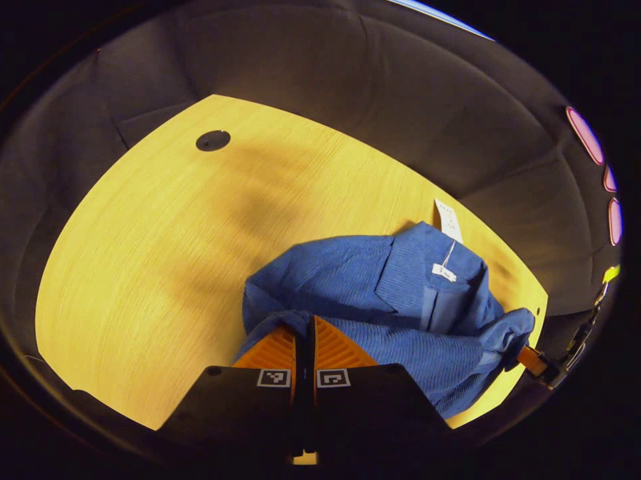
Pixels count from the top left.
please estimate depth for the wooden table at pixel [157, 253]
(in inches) 8.0
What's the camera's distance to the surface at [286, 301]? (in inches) 8.3
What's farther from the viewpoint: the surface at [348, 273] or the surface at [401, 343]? surface at [348, 273]
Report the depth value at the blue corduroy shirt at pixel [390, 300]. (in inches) 9.4
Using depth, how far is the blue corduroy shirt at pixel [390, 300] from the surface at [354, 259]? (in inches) 2.8
